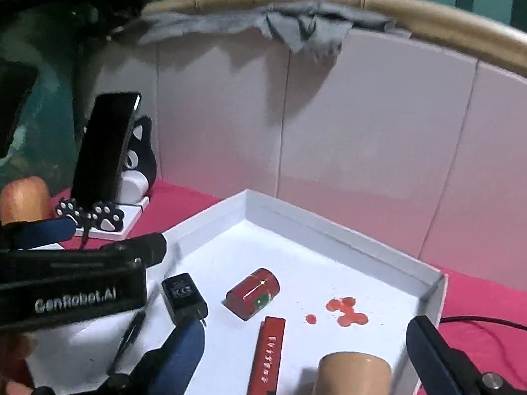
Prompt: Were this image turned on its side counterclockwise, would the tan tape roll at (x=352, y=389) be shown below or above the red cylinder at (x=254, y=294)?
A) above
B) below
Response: A)

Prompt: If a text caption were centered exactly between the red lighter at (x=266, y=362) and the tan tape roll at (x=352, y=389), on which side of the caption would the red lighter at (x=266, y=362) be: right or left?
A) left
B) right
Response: A)

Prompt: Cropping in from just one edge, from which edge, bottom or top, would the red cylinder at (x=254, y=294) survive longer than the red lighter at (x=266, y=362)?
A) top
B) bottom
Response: B)

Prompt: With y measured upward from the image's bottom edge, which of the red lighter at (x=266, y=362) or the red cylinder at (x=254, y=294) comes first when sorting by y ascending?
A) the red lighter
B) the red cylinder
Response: A)

